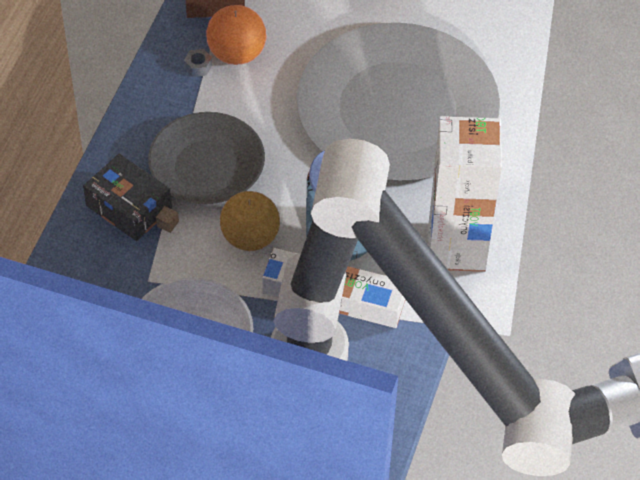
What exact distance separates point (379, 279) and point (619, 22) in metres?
1.420

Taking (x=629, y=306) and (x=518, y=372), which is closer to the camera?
(x=518, y=372)

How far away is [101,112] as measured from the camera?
10.962ft

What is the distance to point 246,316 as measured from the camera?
2195 millimetres

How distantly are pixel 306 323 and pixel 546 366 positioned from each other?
1.052 meters

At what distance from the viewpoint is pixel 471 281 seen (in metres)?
2.272

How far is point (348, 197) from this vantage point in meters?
1.872

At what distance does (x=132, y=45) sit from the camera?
3.433 m

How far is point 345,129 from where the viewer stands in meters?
2.399

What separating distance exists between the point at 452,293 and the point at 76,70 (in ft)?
5.387

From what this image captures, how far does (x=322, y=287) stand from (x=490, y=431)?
1014 mm

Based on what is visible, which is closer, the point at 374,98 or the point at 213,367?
the point at 213,367

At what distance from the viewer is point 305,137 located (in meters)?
2.397

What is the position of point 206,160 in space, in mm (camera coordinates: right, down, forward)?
(-145, -101, 2368)

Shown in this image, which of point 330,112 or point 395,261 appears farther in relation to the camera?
point 330,112

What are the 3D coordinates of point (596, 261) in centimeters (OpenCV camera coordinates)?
(47.1, 3.7, 316.9)

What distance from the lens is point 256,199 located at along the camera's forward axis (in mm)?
2256

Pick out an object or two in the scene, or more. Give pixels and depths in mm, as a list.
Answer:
- nut [199,68]: 2440 mm
